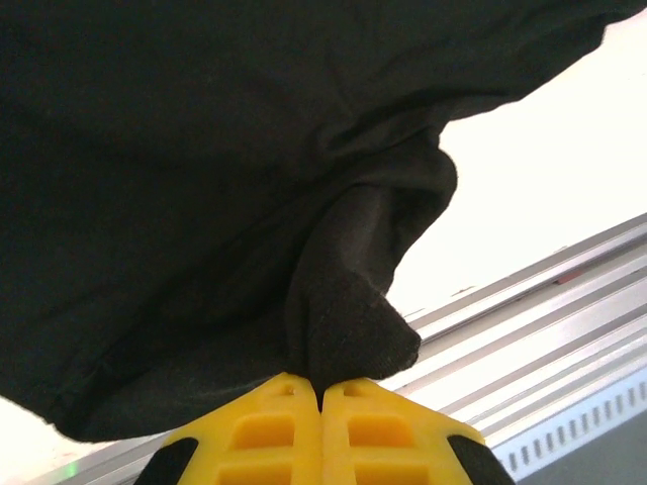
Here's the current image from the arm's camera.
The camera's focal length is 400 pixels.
**i need the depth for the t-shirt @ [344, 324]**
I'd say 4.1 inches.

**i need the depth for the surface at [577, 283]**
I'd say 10.5 inches.

**i need the depth for the surface at [534, 88]**
I'd say 8.6 inches.

**i need the depth for the surface at [594, 126]**
I'd say 9.7 inches.

